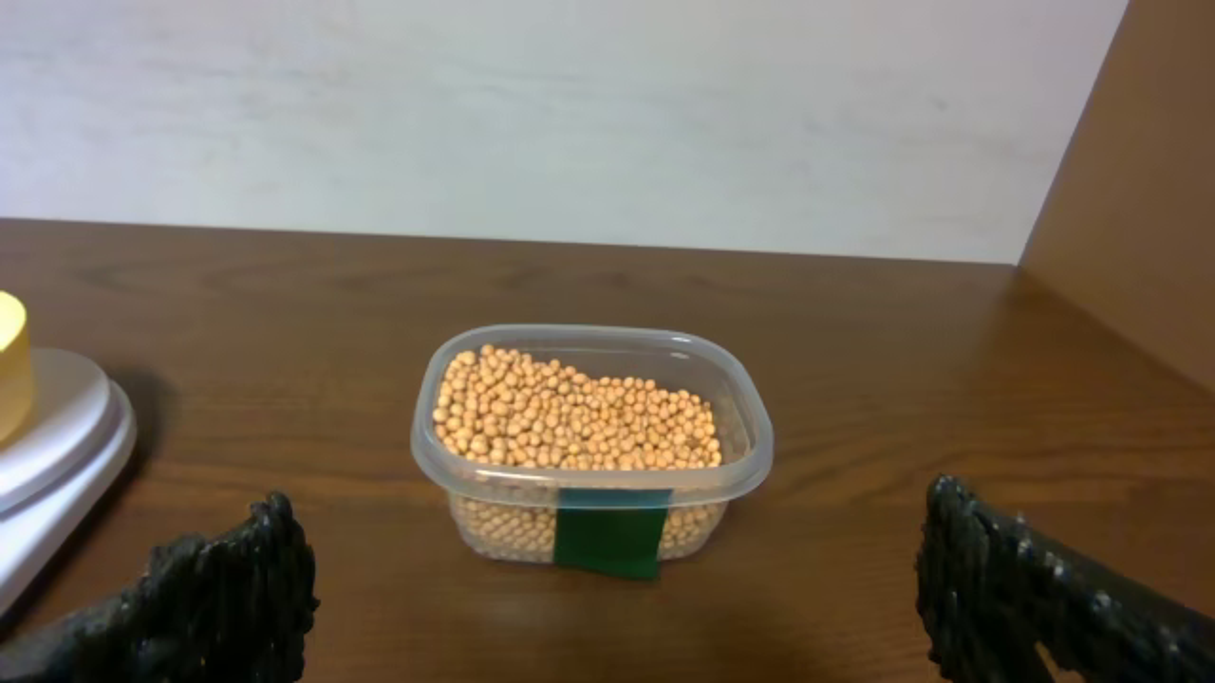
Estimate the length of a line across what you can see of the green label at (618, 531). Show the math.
True span ≈ 4.6 cm
Opposite edges: (557, 526), (661, 535)
Span in the image = √((661 − 557)² + (535 − 526)²) = 104 px
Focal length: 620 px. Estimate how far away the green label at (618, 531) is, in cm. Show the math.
Depth = focal length × true span / span in the image = 620 × 4.6 / 104 = 27.4 cm
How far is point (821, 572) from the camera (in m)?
0.297
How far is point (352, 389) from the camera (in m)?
0.386
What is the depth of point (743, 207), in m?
0.618
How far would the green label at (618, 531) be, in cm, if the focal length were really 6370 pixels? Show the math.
Depth = focal length × true span / span in the image = 6370 × 4.6 / 104 = 281.7 cm
